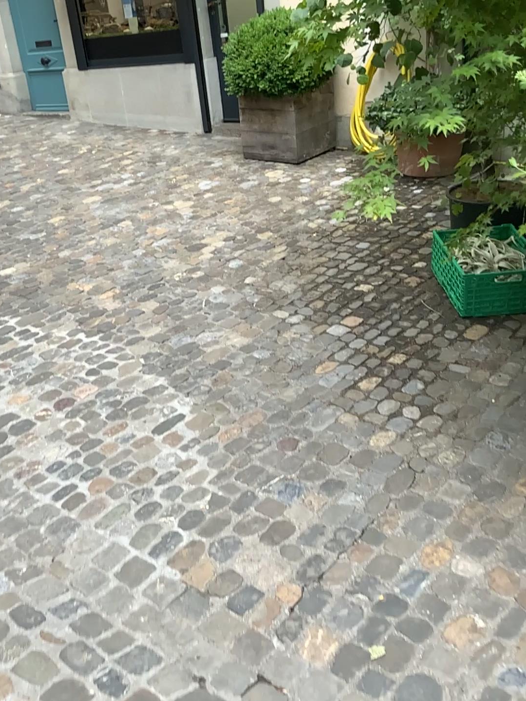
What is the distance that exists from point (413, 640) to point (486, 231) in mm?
2401

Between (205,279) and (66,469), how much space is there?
5.72 feet

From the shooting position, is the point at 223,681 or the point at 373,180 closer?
the point at 223,681

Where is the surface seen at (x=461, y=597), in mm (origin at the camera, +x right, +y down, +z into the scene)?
(522, 650, 2106)

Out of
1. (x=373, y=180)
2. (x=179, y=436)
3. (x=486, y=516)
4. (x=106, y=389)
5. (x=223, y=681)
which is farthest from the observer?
(x=106, y=389)

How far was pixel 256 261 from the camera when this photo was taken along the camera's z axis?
14.5ft

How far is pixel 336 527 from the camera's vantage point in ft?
7.80

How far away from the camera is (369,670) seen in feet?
6.31

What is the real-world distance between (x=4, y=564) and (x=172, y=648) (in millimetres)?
634

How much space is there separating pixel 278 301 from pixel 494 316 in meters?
1.04

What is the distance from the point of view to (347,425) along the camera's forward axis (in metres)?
2.87

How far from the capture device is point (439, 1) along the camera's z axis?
233 cm

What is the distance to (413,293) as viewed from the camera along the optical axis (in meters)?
3.87

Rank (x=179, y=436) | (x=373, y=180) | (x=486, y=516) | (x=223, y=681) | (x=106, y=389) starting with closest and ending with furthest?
(x=223, y=681), (x=373, y=180), (x=486, y=516), (x=179, y=436), (x=106, y=389)

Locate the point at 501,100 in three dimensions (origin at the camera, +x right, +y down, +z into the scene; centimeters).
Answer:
(77, -80, 250)

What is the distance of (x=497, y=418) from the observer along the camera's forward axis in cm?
283

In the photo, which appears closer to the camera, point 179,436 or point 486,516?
point 486,516

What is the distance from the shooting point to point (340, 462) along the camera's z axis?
2674mm

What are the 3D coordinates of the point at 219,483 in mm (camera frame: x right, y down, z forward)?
(-143, 443, 2610)

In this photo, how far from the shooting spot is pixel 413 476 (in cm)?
257

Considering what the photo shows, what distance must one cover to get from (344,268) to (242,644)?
255 centimetres

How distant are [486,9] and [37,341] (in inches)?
95.8
